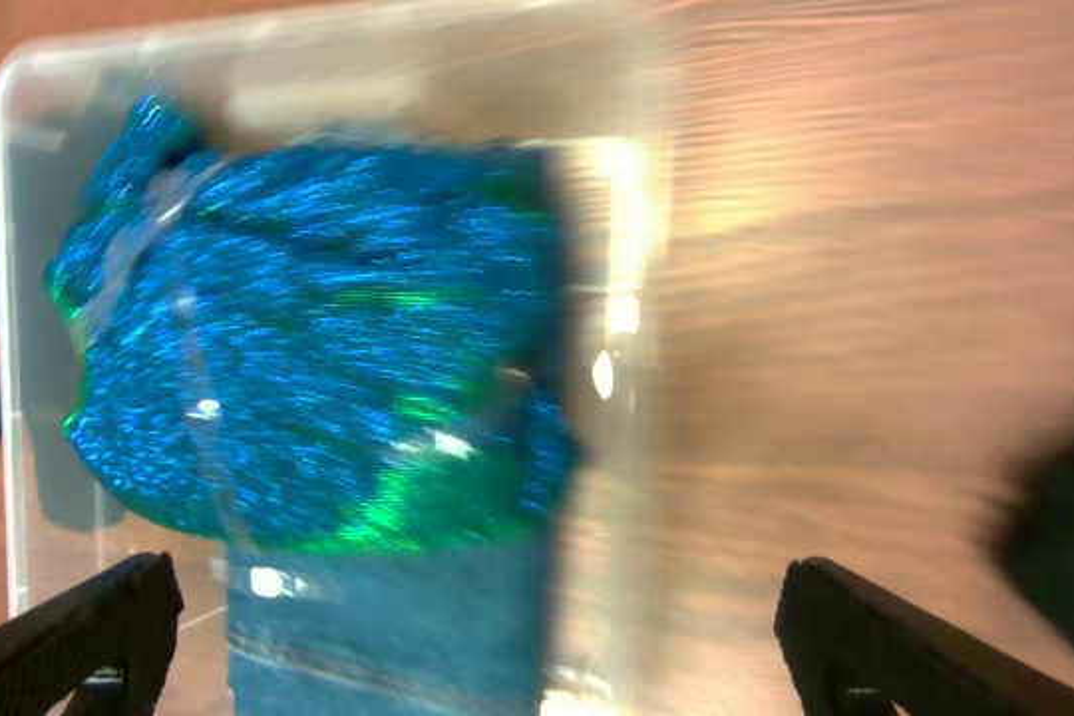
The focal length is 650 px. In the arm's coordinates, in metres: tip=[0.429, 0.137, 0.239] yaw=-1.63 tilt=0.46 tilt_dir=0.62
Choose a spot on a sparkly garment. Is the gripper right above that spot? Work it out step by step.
Sparkly garment: at (309, 287)
Where the gripper would land: (624, 390)
Offset right in the image: about -0.091 m
Offset up in the image: about 0.048 m
Image right, in the arm's axes = (cos(yaw), sin(yaw)) = (cos(-1.63), sin(-1.63)) = (-0.059, -0.998)
Image up, in the arm's axes = (-sin(yaw), cos(yaw)) = (0.998, -0.059)
Move = offset right * image right + offset up * image up = -0.091 * (-0.059, -0.998) + 0.048 * (0.998, -0.059) = (0.053, 0.088) m
Target = tip + move = (0.429, 0.137) + (0.053, 0.088) = (0.482, 0.225) m
Distance to move = sqrt(0.053^2 + 0.088^2) = 0.103 m
Lined up (within 0.02 m)? 0.103 >= 0.02, so no
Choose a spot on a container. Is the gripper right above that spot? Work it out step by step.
Container: at (537, 72)
Where the gripper would land: (624, 390)
Offset right in the image: about -0.041 m
Offset up in the image: about 0.153 m
Image right, in the arm's axes = (cos(yaw), sin(yaw)) = (cos(-1.63), sin(-1.63)) = (-0.059, -0.998)
Image up, in the arm's axes = (-sin(yaw), cos(yaw)) = (0.998, -0.059)
Move = offset right * image right + offset up * image up = -0.041 * (-0.059, -0.998) + 0.153 * (0.998, -0.059) = (0.155, 0.032) m
Target = tip + move = (0.429, 0.137) + (0.155, 0.032) = (0.584, 0.169) m
Distance to move = sqrt(0.155^2 + 0.032^2) = 0.158 m
Lined up (within 0.02 m)? 0.158 >= 0.02, so no
